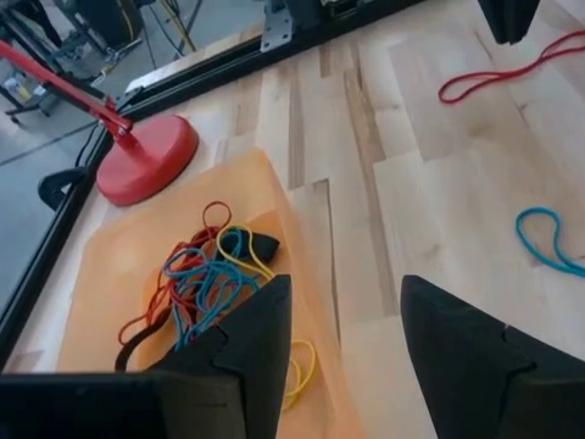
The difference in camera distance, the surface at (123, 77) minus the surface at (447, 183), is 314.5 cm.
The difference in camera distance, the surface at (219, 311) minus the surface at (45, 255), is -17.0 cm.
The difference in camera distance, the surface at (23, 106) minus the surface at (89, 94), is 312.7 cm.
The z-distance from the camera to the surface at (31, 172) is 305.0 cm.
